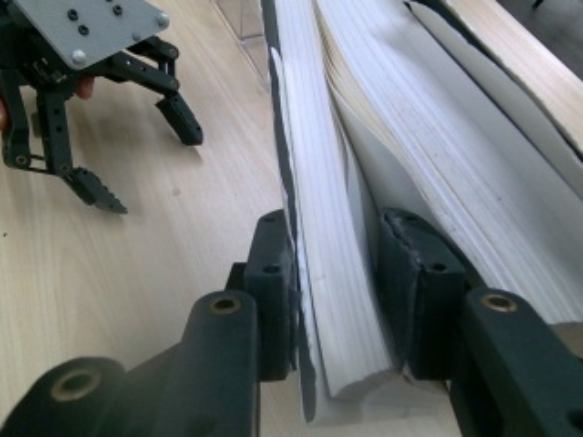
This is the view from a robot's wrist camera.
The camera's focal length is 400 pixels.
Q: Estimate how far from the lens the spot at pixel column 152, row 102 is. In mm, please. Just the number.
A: 336
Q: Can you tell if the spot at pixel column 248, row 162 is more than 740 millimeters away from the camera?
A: no
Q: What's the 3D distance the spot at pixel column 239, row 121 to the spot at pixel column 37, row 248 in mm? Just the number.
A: 177
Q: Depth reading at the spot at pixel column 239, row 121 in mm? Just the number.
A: 338
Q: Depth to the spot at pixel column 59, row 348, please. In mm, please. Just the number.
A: 237
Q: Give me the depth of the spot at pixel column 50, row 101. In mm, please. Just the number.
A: 235
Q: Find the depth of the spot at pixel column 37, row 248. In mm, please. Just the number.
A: 264
